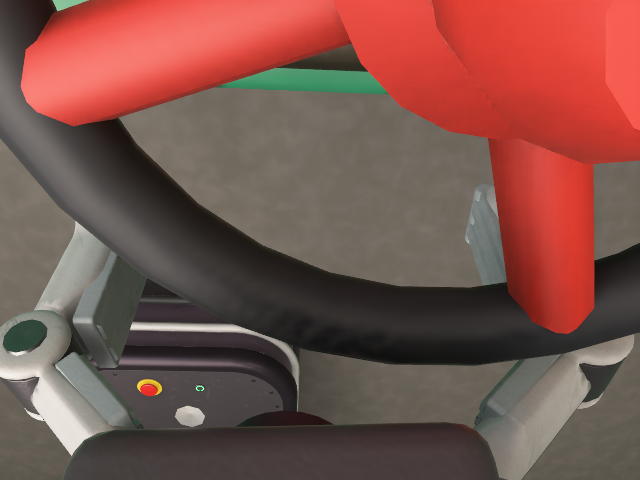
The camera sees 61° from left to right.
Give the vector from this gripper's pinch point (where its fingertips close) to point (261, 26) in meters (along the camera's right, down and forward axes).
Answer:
(-0.002, -0.011, -0.078)

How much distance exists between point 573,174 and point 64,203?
4.9cm

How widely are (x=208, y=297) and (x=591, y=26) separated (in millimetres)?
47

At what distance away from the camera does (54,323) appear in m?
0.090

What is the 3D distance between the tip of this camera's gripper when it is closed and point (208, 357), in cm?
96.3

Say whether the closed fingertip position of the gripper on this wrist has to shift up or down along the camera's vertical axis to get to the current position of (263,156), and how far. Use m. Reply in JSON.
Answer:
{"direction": "up", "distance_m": 0.160}

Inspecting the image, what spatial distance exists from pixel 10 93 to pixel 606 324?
0.066 m

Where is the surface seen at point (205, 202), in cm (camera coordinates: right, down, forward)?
(-24.0, -7.9, 112.9)

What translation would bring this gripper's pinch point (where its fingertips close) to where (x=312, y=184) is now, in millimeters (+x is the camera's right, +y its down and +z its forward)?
(-13, -108, 988)

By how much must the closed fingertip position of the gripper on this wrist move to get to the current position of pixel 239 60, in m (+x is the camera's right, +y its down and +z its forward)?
(-0.005, -0.009, -0.075)

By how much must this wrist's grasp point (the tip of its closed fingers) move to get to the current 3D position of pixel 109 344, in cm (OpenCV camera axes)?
(-3.6, 2.5, -2.2)

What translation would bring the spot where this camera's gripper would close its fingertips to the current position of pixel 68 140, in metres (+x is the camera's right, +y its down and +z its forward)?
(-0.020, -0.003, -0.071)

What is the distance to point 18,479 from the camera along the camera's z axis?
1.726m

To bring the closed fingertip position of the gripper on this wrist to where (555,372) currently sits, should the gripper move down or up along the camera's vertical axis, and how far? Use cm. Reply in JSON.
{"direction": "down", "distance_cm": 2.6}

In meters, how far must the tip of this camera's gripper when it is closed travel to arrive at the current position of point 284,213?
1.033

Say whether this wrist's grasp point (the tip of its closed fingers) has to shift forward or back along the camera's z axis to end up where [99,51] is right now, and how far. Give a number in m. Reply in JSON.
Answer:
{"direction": "back", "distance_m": 0.076}

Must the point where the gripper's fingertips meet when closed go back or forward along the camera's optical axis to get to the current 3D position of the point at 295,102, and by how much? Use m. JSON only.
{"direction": "forward", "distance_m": 0.885}

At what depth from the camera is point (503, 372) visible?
146.0 centimetres

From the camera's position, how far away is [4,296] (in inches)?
50.10

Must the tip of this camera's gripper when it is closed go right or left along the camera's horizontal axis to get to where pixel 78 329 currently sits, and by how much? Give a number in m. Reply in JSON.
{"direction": "left", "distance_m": 0.039}
